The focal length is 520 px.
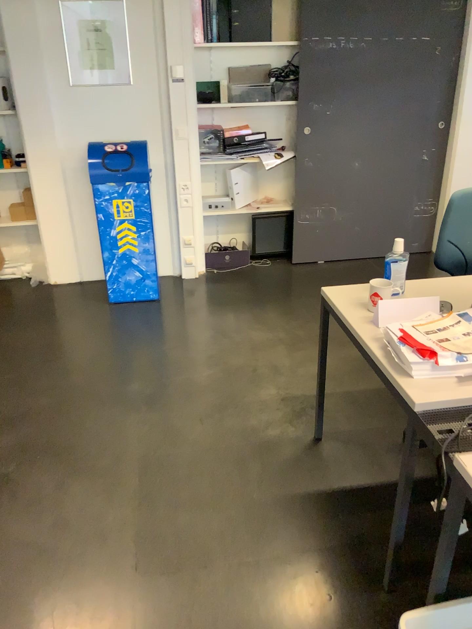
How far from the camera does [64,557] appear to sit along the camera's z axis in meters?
1.81

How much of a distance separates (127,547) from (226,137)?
311 centimetres

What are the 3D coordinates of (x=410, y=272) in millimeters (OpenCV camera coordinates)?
(763, -152, 2275)

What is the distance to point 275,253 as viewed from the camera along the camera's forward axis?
180 inches

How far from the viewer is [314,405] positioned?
2.26m

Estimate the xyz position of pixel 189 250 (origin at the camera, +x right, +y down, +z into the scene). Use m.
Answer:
(-0.37, -0.46, 4.22)

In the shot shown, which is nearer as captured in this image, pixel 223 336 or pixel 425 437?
pixel 425 437

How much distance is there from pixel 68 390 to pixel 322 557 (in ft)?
5.12

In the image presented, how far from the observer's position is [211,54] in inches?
153

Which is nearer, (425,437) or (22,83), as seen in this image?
(425,437)

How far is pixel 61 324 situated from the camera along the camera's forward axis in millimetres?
3477

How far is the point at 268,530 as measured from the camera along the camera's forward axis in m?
1.90

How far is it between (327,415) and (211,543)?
0.89 meters

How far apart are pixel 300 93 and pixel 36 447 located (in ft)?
9.79

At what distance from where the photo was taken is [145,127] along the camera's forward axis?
375cm

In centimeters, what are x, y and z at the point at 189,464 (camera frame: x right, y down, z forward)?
(-19, 67, 223)

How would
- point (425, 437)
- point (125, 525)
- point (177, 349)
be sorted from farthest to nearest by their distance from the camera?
point (177, 349) > point (125, 525) > point (425, 437)

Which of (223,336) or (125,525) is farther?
(223,336)

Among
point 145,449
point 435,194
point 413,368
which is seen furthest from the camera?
point 435,194

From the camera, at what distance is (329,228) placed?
430 centimetres

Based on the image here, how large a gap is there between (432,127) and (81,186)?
9.01 feet

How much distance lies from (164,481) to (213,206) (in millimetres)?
2704

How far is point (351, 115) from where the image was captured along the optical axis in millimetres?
3963
